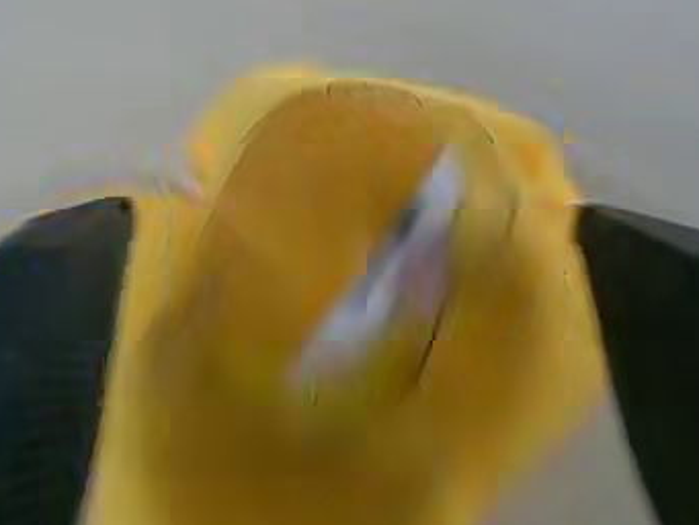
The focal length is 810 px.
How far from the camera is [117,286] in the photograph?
0.095m

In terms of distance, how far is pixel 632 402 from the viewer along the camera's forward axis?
0.300 feet

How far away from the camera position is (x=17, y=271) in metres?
0.074

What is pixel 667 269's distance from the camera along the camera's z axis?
0.275 feet

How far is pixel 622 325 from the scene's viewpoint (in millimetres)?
94

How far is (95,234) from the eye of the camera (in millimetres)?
86

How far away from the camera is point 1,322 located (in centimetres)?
6.8
